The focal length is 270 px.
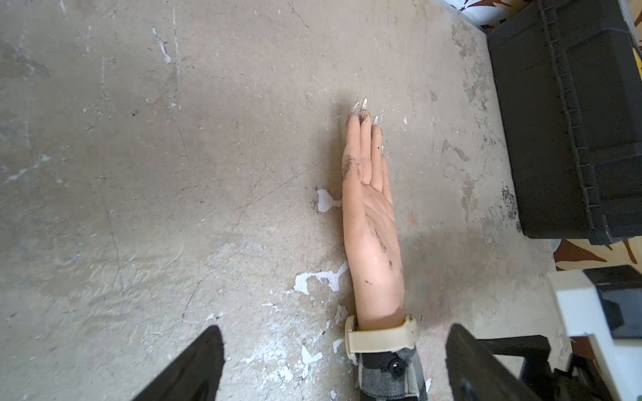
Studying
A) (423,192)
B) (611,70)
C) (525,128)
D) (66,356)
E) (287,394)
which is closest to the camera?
(66,356)

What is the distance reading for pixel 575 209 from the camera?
0.394 metres

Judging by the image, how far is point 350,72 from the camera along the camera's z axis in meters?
0.302

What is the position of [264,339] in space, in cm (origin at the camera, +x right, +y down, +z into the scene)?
(-4.2, 9.9, 21.2)

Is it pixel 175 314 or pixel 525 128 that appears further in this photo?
pixel 525 128

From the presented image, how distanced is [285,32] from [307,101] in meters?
0.069

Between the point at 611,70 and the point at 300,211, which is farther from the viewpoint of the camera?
the point at 611,70

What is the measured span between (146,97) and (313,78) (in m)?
0.149

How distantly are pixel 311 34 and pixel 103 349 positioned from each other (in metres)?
0.296

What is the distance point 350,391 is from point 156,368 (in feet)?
0.514

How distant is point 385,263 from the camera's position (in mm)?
228

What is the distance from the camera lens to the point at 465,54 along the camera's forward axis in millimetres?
464

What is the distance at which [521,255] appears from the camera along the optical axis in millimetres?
455

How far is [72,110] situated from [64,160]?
0.099 feet

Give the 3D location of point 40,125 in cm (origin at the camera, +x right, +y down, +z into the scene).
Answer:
(-16.3, -4.1, 16.5)

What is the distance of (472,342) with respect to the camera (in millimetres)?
81

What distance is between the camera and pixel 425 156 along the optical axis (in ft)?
1.154

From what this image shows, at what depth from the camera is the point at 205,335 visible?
9.1cm

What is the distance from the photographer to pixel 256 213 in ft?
0.732

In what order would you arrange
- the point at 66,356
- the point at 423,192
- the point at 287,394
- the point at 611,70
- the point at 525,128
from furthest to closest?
the point at 525,128 > the point at 611,70 > the point at 423,192 > the point at 287,394 > the point at 66,356

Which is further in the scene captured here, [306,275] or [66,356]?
[306,275]

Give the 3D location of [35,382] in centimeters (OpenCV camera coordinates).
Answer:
(-14.7, 8.8, 15.2)

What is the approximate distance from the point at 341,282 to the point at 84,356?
0.179 meters
